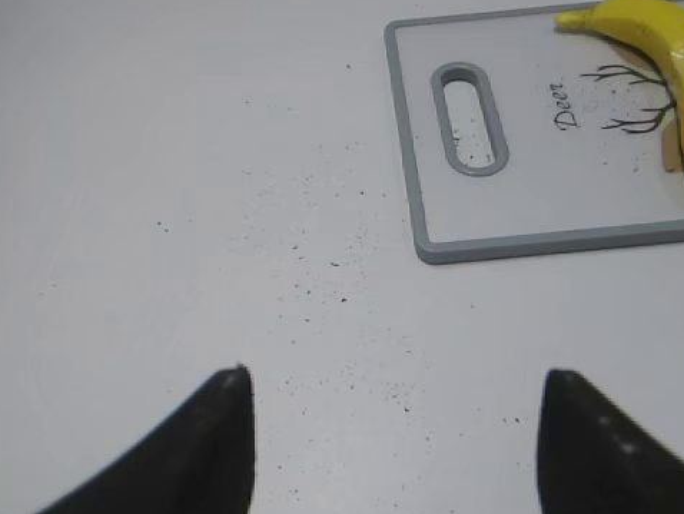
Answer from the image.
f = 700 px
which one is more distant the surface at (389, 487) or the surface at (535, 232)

the surface at (535, 232)

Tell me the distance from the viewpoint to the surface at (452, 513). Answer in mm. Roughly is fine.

319 millimeters

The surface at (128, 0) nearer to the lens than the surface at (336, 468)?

no

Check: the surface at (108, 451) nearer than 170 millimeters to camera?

no

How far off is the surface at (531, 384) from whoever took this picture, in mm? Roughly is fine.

352 millimeters

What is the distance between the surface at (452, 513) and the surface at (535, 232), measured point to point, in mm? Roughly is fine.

164 millimeters

